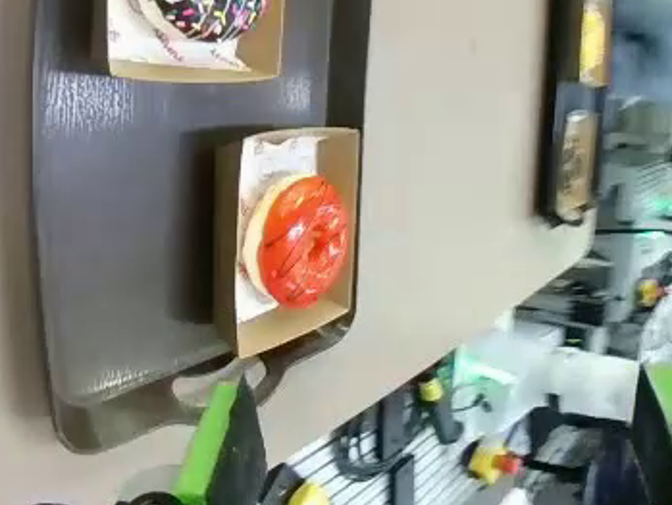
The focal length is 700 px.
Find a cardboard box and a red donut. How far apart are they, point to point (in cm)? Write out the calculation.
Cardboard box: at (280, 326), depth: about 46.1 cm
Red donut: at (297, 239), depth: about 46.4 cm
Offset across the image: about 6.1 cm
Depth offset = 46.4 - 46.1 = 0.3 cm
Distance = sqrt(offset across the image^2 + depth offset^2) = sqrt(6.1^2 + 0.3^2) = 6.1 cm
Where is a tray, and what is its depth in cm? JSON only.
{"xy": [122, 178], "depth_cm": 37.2}
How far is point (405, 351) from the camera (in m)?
0.695
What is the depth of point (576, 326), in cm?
273.5
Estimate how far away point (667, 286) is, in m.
2.982
